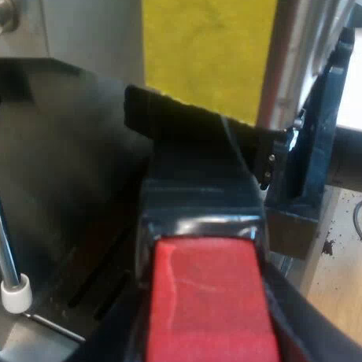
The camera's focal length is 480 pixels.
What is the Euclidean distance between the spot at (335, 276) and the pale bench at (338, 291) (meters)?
0.013 m
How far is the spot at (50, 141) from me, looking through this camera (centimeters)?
22.5 cm
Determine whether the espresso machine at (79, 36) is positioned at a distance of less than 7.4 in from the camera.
yes
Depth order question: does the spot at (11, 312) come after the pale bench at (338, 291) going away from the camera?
no
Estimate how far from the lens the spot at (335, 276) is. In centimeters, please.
35.3 cm
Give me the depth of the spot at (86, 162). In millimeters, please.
264 mm
